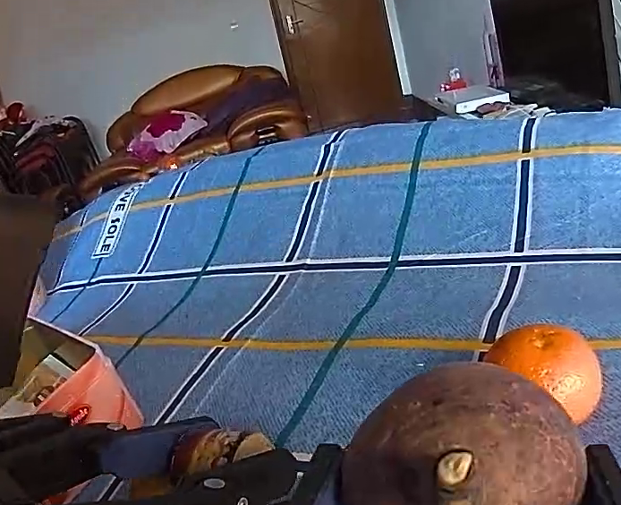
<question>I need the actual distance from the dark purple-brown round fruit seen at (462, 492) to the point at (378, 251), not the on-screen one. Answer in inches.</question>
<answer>Best guess: 10.7 inches.</answer>
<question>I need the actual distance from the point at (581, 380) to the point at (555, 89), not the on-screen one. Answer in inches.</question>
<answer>Best guess: 68.8 inches.</answer>
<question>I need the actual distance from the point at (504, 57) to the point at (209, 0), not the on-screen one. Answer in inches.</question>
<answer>Best guess: 111.3 inches.</answer>
